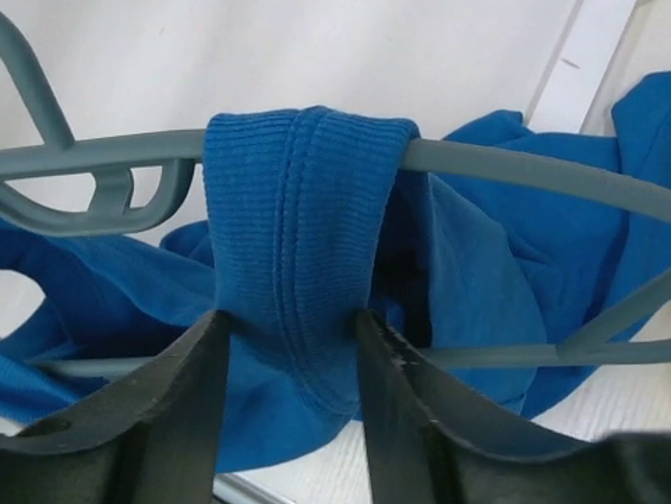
how about the point at (420, 252), is it farther than 0.067 m from the camera
A: Yes
B: No
Answer: A: Yes
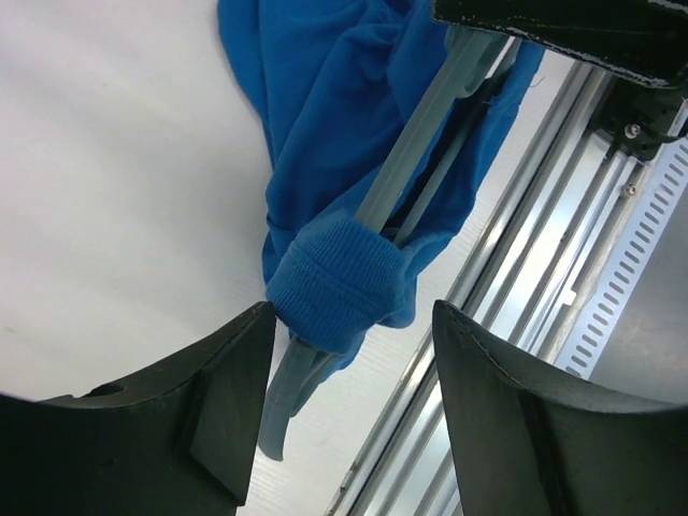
how about the point at (267, 28), is it farther than 0.2 m from the camera
A: Yes
B: No
Answer: A: Yes
